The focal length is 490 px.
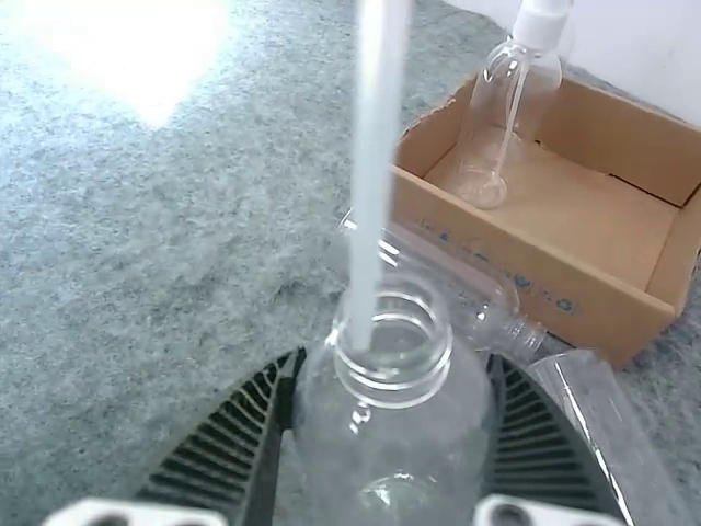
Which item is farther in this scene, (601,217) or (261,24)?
(261,24)

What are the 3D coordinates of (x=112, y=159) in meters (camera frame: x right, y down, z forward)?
(-0.164, -0.069, 0.326)

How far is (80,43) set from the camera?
41.0cm

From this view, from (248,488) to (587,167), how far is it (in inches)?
13.74

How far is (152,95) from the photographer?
37.3 cm

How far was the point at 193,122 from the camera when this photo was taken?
0.36 metres

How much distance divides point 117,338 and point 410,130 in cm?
19.2

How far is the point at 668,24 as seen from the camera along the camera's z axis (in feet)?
1.30

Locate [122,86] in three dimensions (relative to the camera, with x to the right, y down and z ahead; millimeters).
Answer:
(-182, -136, 378)

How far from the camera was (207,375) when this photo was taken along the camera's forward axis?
24.0 centimetres

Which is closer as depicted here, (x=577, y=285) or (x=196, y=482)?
(x=196, y=482)

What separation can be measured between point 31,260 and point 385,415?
0.25 meters

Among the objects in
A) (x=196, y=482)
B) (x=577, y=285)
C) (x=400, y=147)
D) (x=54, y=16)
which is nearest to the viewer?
(x=196, y=482)

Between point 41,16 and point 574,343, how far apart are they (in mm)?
502

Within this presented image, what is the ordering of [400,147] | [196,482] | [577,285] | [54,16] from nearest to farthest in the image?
[196,482], [577,285], [400,147], [54,16]

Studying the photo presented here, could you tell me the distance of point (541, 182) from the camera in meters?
0.35

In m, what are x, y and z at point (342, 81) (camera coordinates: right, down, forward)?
(-0.016, -0.150, 0.408)

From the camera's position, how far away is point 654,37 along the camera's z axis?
408 mm

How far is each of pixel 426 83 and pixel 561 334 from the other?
250 millimetres

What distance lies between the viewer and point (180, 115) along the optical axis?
0.36m

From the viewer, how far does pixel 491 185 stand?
13.14 inches

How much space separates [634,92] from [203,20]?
394 mm

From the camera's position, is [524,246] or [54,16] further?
[54,16]
